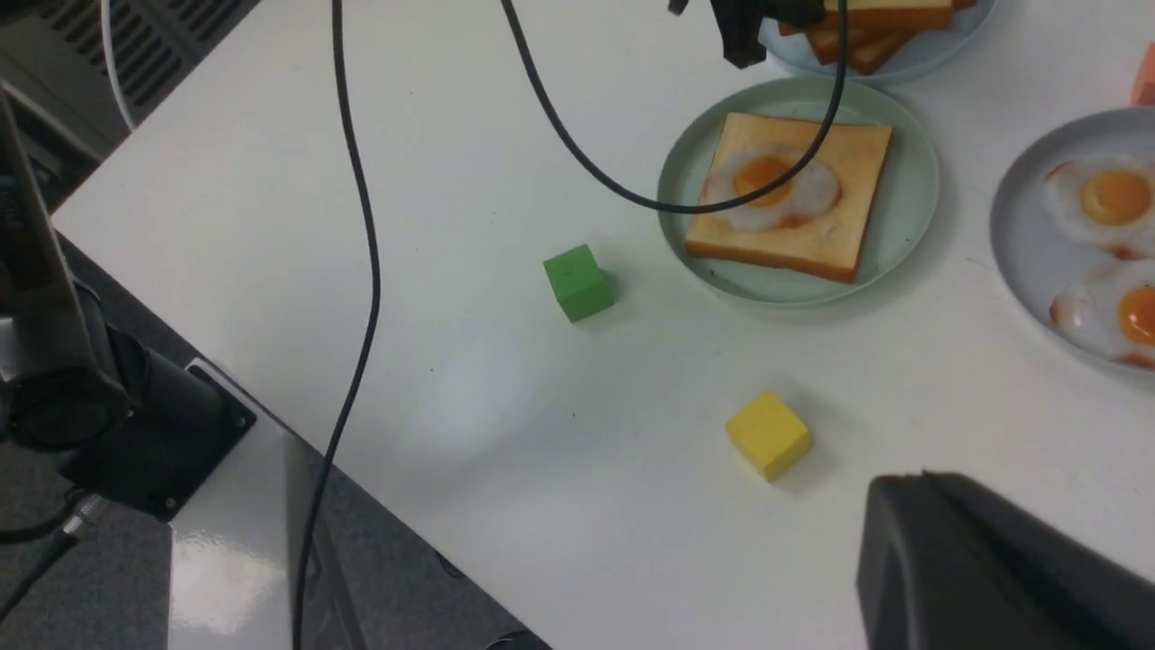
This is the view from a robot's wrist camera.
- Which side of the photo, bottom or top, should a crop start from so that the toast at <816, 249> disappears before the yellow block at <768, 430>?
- top
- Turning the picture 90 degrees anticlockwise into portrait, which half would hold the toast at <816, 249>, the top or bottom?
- top
